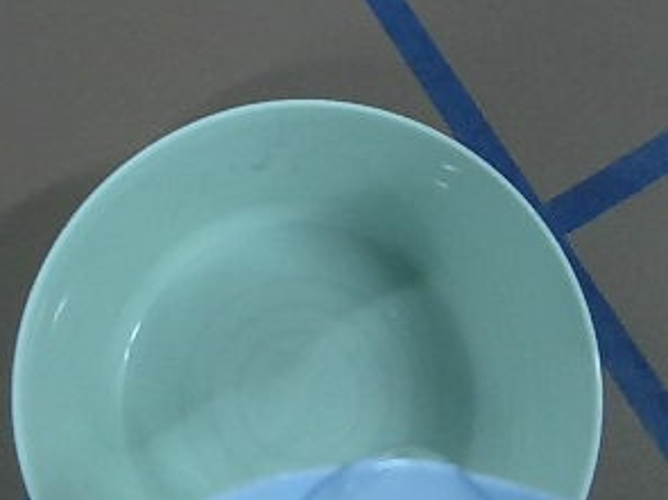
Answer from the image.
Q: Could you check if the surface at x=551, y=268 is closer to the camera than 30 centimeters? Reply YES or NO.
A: YES.
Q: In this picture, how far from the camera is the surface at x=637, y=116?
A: Approx. 28.1 centimeters.
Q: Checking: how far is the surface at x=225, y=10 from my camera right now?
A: Approx. 27.7 centimeters.
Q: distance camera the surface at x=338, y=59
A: Approx. 27.7 centimeters.
